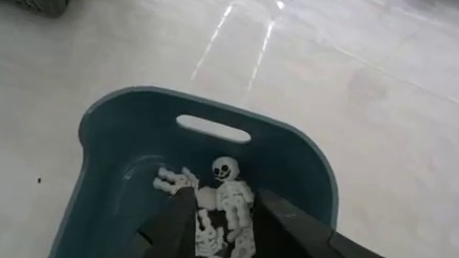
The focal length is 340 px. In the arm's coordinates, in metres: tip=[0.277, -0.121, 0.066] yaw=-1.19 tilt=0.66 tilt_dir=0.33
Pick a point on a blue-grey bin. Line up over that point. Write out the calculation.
Blue-grey bin: pixel (102, 151)
Going straight down, the gripper lands at: (215, 223)
Error right in the picture ~ -0.052 m
Error up in the picture ~ 0.028 m
Picture right, in the arm's axes = (cos(yaw), sin(yaw)) = (cos(-1.19), sin(-1.19)) = (0.372, -0.928)
Picture up, in the arm's axes = (-sin(yaw), cos(yaw)) = (0.928, 0.372)
Move = error right * picture right + error up * picture up = -0.052 * (0.372, -0.928) + 0.028 * (0.928, 0.372) = (0.007, 0.059) m
New position = tip + move = (0.277, -0.121) + (0.007, 0.059) = (0.284, -0.062) m
Length of the move = sqrt(0.007**2 + 0.059**2) = 0.059 m
Lined up before moving (within 0.02 m)? 0.059 >= 0.02, so no
